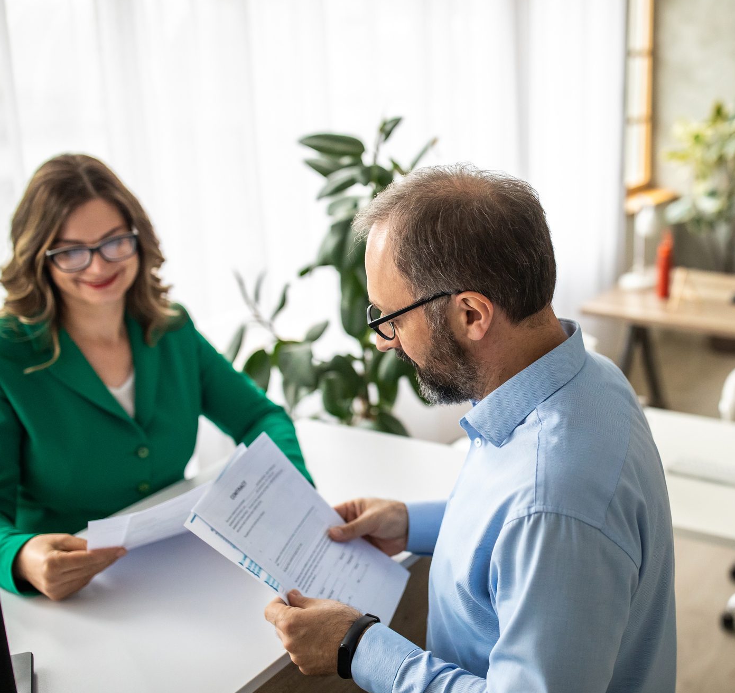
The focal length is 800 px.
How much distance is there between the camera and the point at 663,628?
108 centimetres

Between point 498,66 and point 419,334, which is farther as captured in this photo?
point 498,66

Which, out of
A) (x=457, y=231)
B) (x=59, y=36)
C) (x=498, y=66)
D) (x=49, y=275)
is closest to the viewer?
(x=457, y=231)

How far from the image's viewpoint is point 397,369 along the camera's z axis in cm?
264

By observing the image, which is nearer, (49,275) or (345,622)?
(345,622)

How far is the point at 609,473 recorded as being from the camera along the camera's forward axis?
97 cm

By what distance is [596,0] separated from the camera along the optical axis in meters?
4.86

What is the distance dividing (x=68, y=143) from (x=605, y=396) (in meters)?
1.94

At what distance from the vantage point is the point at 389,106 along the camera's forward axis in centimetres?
355

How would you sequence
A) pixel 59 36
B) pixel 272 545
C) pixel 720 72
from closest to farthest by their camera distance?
pixel 272 545
pixel 59 36
pixel 720 72

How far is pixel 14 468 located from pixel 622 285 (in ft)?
11.3

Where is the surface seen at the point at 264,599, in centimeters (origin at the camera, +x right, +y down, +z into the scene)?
(-19, 46, 146)

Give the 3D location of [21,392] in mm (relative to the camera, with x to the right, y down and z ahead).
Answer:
(-740, 99, 1716)

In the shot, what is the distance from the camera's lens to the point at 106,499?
71.3 inches

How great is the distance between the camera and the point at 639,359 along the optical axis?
5465 mm

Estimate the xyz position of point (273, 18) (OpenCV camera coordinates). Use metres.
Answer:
(-0.34, -1.21, 2.96)

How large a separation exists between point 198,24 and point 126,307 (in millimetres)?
1216

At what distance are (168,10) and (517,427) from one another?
83.0 inches

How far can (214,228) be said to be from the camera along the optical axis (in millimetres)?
2898

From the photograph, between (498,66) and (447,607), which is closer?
(447,607)

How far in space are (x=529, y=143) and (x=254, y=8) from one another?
90.1 inches

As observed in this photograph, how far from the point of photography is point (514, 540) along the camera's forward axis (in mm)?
956

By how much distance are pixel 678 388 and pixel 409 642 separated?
14.2 ft
